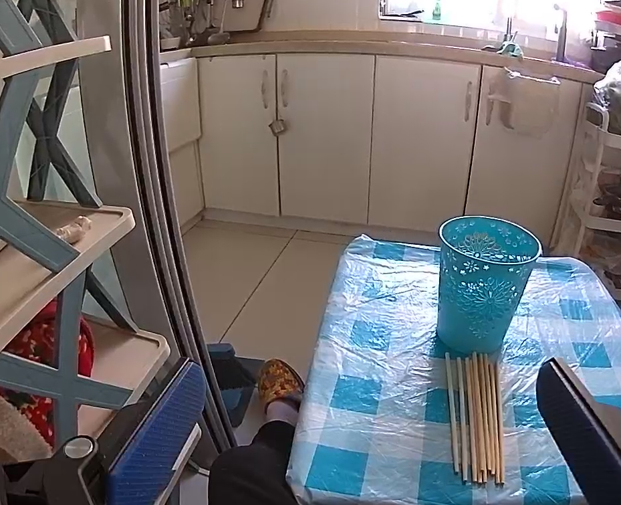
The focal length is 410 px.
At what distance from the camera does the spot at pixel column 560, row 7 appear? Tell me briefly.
The spot at pixel column 560, row 7 sits about 1.27m away.

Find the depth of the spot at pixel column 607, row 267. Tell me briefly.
1.15m, roughly.

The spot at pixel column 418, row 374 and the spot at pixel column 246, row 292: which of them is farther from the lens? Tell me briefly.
That would be the spot at pixel column 246, row 292.

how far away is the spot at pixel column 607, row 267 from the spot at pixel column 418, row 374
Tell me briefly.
Best guess: 1.11m.

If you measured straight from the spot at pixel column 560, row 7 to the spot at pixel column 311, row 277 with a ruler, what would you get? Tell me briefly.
Roughly 1.55m in a straight line.

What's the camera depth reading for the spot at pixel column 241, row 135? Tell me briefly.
1.59m or so.

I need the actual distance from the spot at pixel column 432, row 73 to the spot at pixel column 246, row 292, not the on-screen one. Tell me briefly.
roughly 0.99m

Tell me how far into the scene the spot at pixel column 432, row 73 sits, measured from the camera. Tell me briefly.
Depth: 1.26m.

